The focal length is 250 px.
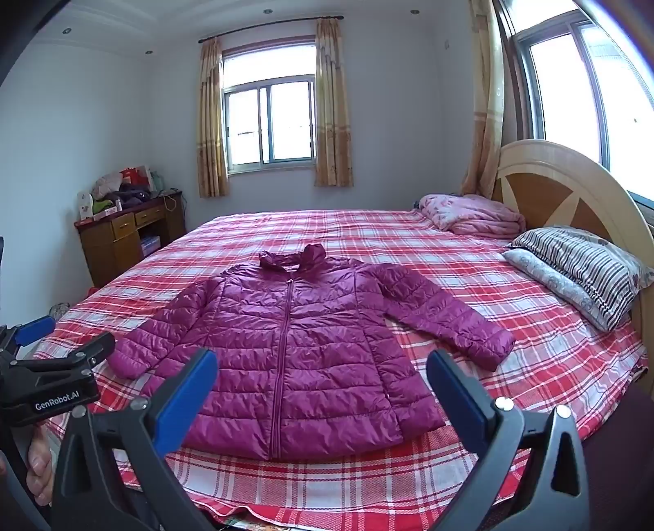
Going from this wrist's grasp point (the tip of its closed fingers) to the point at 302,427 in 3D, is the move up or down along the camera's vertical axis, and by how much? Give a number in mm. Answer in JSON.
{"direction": "down", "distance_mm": 150}

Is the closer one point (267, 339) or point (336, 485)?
point (336, 485)

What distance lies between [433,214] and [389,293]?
0.852 m

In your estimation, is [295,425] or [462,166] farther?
[462,166]

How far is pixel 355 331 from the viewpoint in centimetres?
42.8

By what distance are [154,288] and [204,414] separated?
0.542m

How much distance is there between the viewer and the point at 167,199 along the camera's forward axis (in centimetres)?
215.9

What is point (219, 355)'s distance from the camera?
0.386 meters

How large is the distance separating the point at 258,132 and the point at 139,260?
170.6cm

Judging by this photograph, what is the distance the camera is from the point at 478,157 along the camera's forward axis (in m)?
1.254

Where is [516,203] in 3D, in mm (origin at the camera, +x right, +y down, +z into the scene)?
(1096, -421, 1030)

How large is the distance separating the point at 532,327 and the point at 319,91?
7.852 ft

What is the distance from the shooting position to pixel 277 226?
123.2 cm

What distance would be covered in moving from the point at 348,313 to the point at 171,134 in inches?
115.74

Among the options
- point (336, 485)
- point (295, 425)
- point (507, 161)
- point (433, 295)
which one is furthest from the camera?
point (507, 161)

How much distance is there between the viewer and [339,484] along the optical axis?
0.729ft

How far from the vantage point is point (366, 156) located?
2167 millimetres

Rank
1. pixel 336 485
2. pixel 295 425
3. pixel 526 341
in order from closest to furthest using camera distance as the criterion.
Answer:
pixel 336 485, pixel 295 425, pixel 526 341

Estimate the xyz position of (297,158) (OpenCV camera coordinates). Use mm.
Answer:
(-225, -1217, 2329)

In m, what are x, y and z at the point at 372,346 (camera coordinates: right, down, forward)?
(0.087, 0.112, 0.395)

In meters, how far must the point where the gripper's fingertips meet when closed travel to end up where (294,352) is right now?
0.277

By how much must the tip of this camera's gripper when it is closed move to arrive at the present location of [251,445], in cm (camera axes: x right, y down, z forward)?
(-8.4, 16.8, 12.0)

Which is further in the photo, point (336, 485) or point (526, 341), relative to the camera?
point (526, 341)

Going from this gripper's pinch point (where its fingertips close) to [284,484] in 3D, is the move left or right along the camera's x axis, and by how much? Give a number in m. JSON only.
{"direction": "left", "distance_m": 0.043}

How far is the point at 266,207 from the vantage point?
2.463 m

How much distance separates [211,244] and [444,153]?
7.484ft

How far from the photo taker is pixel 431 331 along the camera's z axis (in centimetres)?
42.3
